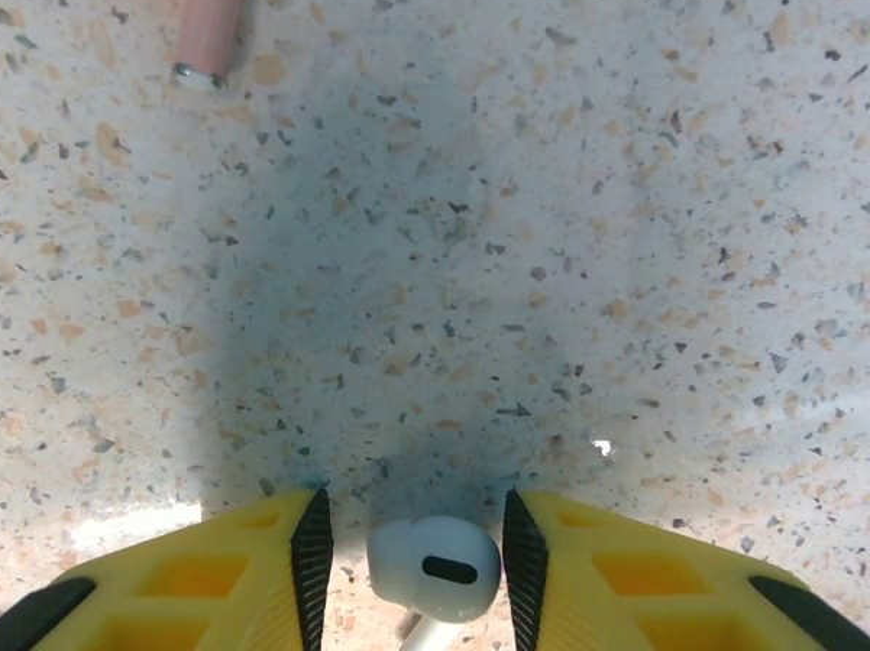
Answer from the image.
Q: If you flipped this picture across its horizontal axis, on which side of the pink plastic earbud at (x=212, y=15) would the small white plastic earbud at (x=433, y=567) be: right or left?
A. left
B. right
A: B
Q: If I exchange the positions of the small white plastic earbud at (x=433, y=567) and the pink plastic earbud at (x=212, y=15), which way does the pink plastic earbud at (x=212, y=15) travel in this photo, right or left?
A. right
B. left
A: A
